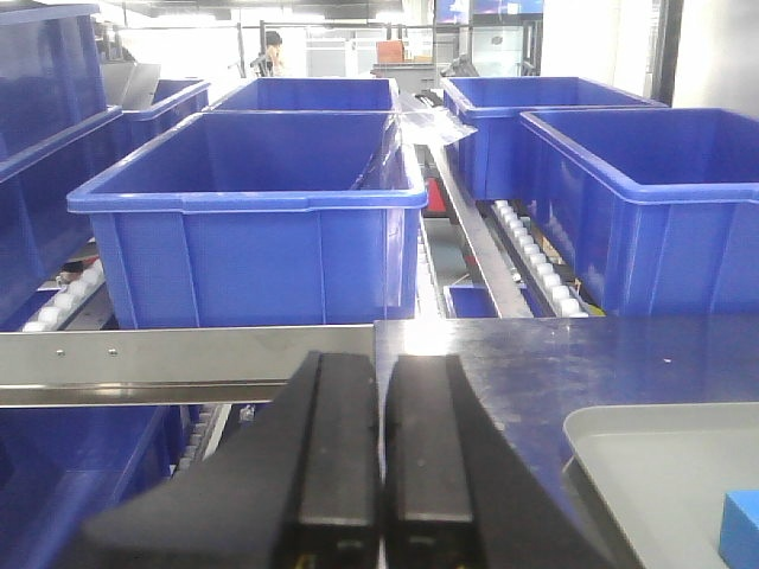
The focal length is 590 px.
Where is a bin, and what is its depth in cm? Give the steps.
Position in the image: (243, 218)
Opposite edges: (92, 222), (419, 214)
Size in pixels = √((419 - 92)² + (222 - 214)²) = 327 px
Real size ≈ 31.5 cm
Depth = focal length · real size / size in pixels = 590 · 31.5 / 327 = 56.8 cm
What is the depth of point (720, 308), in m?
0.61
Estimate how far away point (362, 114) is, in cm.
95.3
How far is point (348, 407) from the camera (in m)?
0.10
